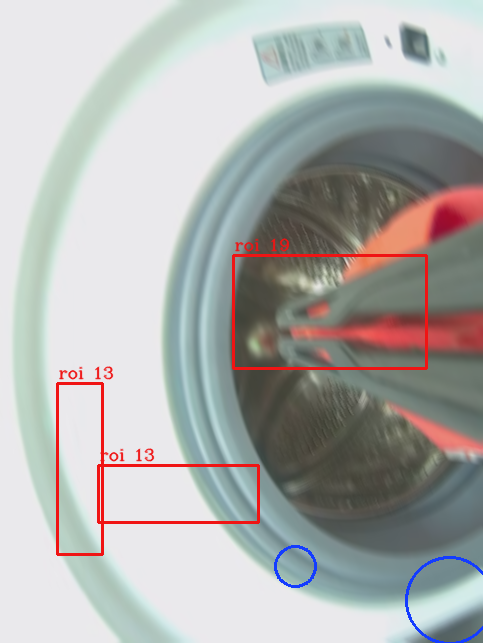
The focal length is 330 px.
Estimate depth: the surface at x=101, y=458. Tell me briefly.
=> About 15.5 cm.
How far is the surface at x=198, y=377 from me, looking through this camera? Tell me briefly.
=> Roughly 17.1 cm.
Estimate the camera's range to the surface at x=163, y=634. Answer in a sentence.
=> The depth is 15.1 cm.
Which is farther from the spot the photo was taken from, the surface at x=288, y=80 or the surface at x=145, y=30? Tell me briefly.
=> the surface at x=288, y=80
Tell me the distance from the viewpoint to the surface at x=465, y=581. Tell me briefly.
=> About 20.9 cm.
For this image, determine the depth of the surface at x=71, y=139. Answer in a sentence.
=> The camera is 15.2 cm from the surface at x=71, y=139.
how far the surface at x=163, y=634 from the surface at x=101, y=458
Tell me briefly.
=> Around 9.3 cm, point to point.
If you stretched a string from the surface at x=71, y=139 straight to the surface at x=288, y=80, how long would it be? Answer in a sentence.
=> That's roughly 12.7 cm.
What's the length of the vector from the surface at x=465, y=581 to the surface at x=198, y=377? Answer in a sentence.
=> It's about 24.3 cm.
